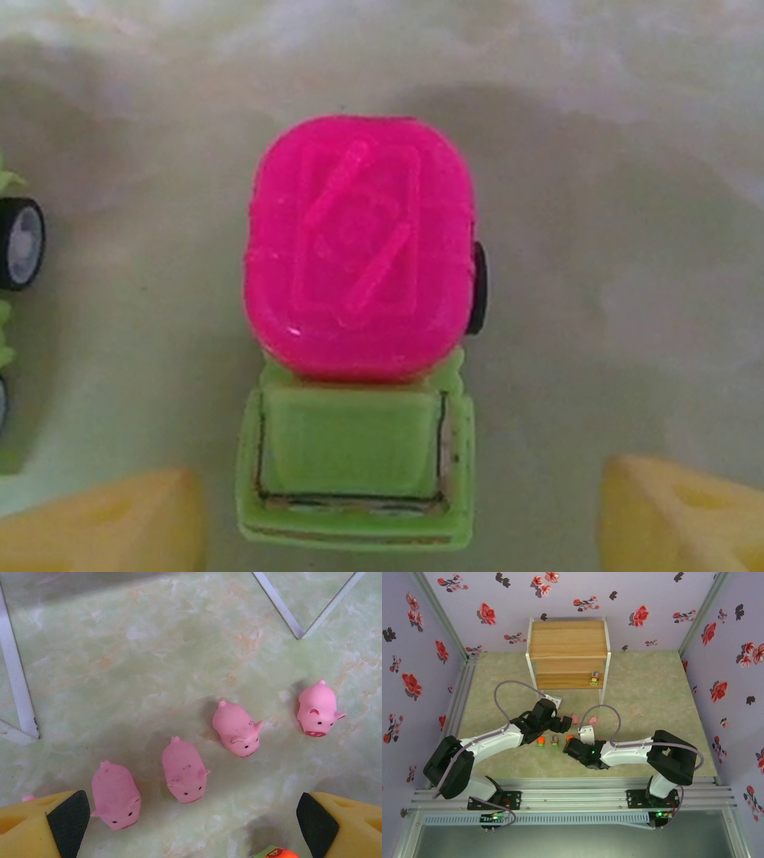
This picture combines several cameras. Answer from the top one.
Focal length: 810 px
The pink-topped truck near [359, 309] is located 1.0 inches from the end effector's fingertips.
